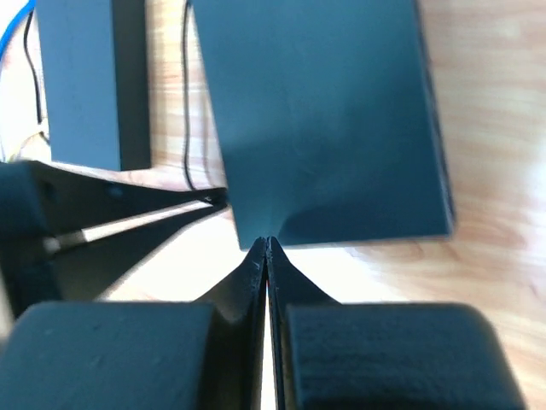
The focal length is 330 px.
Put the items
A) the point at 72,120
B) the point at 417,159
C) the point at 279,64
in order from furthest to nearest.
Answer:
the point at 72,120 → the point at 279,64 → the point at 417,159

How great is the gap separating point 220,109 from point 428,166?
100 millimetres

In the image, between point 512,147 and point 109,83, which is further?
point 109,83

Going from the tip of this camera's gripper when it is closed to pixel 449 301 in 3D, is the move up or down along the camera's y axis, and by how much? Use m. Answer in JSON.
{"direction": "down", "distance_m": 0.023}

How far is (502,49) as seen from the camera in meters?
0.120

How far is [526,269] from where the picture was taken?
0.125 m

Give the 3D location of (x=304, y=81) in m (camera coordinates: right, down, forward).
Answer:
(0.015, -0.051, 0.138)

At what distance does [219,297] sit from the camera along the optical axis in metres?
0.083

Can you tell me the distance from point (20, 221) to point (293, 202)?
0.328 feet

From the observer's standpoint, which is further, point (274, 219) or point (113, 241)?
point (274, 219)

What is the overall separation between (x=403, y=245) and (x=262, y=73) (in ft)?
0.330

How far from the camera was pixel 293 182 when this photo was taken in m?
0.148

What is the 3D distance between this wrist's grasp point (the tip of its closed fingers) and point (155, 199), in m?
0.056

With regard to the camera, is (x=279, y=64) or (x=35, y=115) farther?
(x=35, y=115)

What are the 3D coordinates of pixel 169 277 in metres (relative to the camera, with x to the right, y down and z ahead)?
(-0.075, 0.055, 0.247)

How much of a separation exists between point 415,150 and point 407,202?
1.9cm

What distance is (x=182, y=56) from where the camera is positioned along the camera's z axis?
0.207 meters

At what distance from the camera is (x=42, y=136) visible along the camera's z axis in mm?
328

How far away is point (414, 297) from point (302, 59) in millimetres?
116

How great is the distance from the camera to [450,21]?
0.417 feet

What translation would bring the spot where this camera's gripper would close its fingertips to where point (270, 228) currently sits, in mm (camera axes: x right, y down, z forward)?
(1, -8, 10)

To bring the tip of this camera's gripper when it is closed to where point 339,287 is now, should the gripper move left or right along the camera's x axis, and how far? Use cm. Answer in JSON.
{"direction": "right", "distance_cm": 3.8}

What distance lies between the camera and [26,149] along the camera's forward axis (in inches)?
13.91

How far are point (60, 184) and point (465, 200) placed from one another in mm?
148

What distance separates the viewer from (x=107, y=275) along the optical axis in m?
0.118

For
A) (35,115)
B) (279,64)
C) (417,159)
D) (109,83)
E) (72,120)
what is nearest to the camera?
(417,159)

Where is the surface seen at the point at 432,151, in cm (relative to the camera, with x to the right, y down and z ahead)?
(5.7, -1.8, 11.6)
